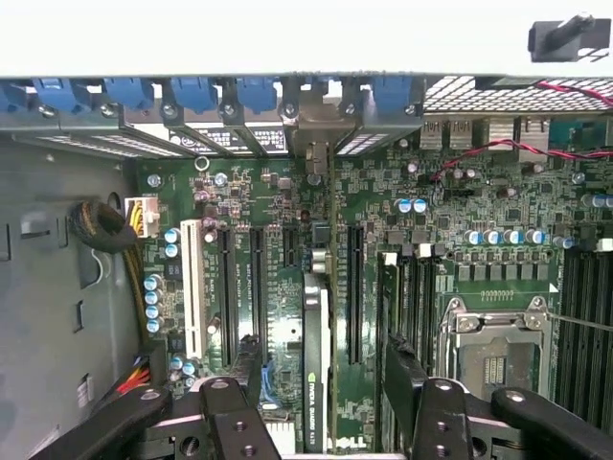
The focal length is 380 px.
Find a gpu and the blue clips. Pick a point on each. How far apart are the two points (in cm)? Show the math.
Gpu: pixel (314, 364), depth ≈ 17.7 cm
Blue clips: pixel (196, 93), depth ≈ 11.4 cm
Offset in the image plane ≈ 11.0 cm
Depth offset = 17.7 − 11.4 = 6.3 cm
Distance = √(offset in the image plane² + depth offset²) = √(11.0² + 6.3²) = 12.7 cm
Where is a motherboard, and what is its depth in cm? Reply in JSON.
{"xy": [383, 249], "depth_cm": 24.3}
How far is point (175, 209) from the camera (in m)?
0.237
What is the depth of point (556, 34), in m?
0.086
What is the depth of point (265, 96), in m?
0.117
